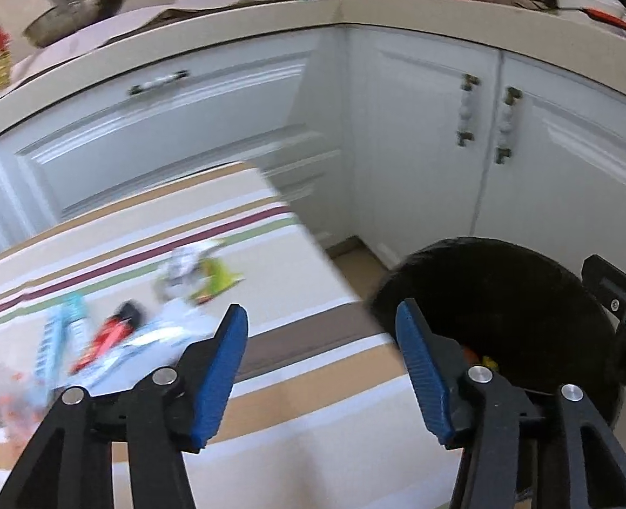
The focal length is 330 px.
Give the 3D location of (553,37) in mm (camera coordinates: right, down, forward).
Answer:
(273, -239, 238)

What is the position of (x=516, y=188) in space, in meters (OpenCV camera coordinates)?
(0.309, -0.095, 0.427)

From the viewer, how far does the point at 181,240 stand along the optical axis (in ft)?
0.923

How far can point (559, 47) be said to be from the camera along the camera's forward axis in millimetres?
240

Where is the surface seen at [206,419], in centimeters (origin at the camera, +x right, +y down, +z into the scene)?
(-2.7, 4.2, 7.4)

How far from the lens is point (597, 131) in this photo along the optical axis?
0.266 metres

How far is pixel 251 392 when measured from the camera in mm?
174

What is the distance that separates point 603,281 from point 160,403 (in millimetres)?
183

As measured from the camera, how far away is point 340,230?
0.994 metres

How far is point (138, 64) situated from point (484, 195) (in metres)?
0.656

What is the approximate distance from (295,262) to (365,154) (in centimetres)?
60.6

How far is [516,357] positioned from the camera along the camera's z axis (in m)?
0.356

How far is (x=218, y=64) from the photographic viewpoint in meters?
0.548

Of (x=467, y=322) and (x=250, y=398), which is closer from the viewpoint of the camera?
(x=250, y=398)

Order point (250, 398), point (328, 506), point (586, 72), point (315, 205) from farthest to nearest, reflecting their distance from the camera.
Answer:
point (315, 205)
point (586, 72)
point (250, 398)
point (328, 506)

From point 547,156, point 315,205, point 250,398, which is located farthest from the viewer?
point 315,205

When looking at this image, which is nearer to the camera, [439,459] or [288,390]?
[439,459]

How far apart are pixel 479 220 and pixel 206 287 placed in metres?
0.484

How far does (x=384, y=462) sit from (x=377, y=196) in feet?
2.392

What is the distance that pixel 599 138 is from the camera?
0.267m

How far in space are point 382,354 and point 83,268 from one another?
0.278m

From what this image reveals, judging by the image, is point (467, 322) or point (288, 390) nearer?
point (288, 390)

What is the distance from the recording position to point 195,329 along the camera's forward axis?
194 mm
